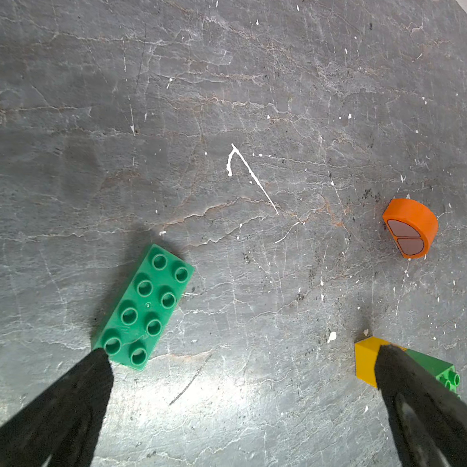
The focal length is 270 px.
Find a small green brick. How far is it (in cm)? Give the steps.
Pixel: (128, 336)
Edges: (122, 295), (167, 322)
Size in the image = sqrt((167 - 122)^2 + (322 - 295)^2) = 52 px
Actual size ≈ 3.1 cm
Distance from the camera = focal length * actual size / size in the image = 270 * 3.1 / 52 = 16.1 cm
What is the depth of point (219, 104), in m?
0.220
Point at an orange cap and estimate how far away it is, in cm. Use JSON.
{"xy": [411, 222], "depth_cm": 29.9}
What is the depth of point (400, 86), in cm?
35.8
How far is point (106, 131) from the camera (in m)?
0.177
